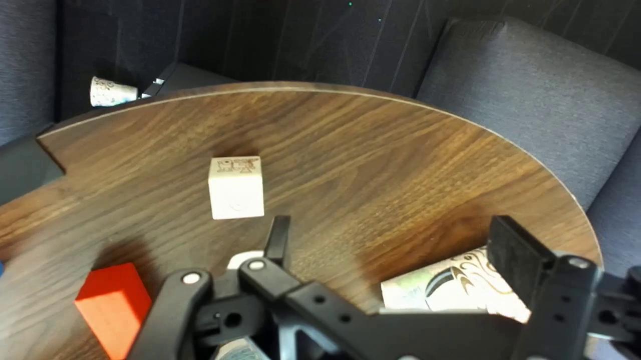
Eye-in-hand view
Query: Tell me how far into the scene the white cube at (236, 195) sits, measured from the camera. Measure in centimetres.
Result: 21.8 cm.
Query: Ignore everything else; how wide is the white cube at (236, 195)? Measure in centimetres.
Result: 3.1 cm.
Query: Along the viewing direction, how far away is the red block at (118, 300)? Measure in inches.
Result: 9.2 in.
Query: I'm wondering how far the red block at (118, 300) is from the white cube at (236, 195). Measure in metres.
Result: 0.104 m.
